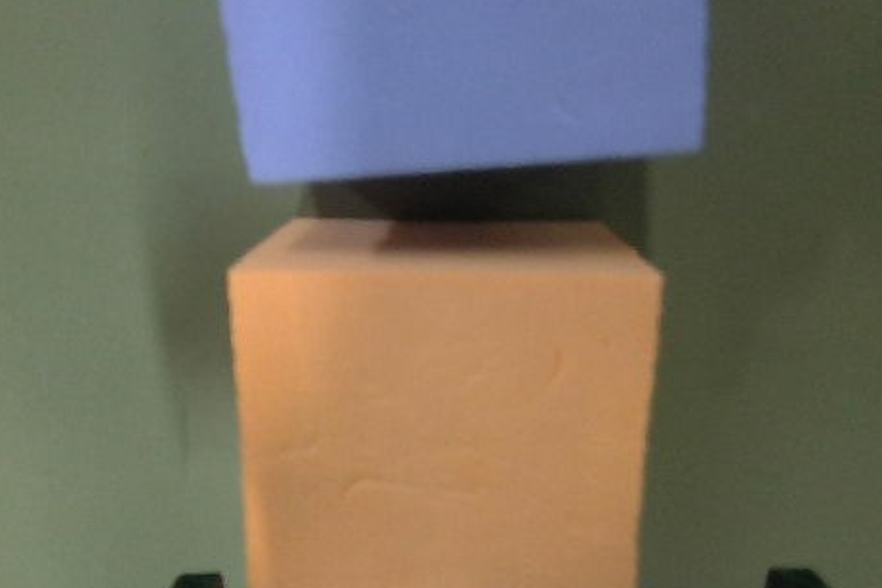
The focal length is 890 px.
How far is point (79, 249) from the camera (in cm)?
18.6
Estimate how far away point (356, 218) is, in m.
0.183
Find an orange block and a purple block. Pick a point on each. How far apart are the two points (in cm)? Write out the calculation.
Orange block: pixel (445, 377), depth ≈ 12.8 cm
Purple block: pixel (403, 42), depth ≈ 11.4 cm
Offset across the image ≈ 4.3 cm
Depth offset = 12.8 - 11.4 = 1.4 cm
Straight-line distance = sqrt(offset across the image^2 + depth offset^2) = sqrt(4.3^2 + 1.4^2) = 4.5 cm
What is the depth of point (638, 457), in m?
0.132
